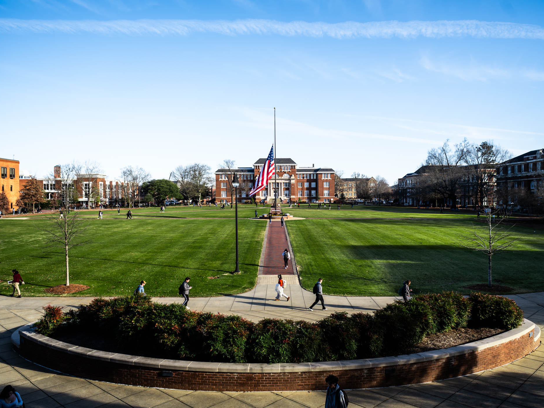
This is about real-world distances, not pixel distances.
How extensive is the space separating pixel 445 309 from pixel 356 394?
191 inches

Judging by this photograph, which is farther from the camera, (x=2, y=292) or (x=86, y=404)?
(x=2, y=292)

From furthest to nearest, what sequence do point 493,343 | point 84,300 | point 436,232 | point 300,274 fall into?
point 436,232 > point 300,274 > point 84,300 > point 493,343

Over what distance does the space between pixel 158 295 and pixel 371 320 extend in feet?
40.2

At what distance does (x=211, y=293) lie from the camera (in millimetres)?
19117

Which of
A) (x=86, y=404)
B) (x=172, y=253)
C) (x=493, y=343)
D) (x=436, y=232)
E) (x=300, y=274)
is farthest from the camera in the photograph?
(x=436, y=232)

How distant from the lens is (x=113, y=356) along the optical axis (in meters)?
9.27

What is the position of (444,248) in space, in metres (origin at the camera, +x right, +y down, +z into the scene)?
(15.71, 4.10, 31.83)

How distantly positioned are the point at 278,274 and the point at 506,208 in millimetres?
65004

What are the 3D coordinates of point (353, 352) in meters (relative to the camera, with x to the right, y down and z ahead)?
(2.16, 3.93, 9.27)

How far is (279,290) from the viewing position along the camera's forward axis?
17853 mm

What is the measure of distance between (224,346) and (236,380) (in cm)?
90

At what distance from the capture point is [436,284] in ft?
68.7

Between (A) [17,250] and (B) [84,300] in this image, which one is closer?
(B) [84,300]

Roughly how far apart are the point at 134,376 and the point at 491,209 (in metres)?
77.2

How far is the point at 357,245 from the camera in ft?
109

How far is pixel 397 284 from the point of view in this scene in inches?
832

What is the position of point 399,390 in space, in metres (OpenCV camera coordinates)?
(3.20, 4.69, 8.79)

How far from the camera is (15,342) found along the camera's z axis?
37.5 ft

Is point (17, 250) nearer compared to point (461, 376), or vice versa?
point (461, 376)

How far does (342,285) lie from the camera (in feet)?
68.0

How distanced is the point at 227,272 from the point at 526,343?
16.8 meters

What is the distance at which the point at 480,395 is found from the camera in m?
8.53
